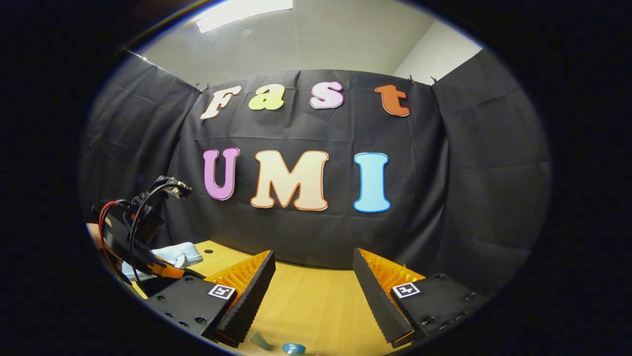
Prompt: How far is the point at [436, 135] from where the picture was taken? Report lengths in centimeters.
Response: approximately 66.9 cm

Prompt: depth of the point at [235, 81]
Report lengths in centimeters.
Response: approximately 89.7 cm

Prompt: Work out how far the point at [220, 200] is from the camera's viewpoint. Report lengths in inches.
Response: approximately 29.6 in

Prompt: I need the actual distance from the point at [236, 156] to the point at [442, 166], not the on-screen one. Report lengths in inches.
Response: approximately 43.5 in

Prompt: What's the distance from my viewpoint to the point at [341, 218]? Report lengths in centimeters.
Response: approximately 71.3 cm

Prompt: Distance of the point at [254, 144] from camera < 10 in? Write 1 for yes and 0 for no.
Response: 0

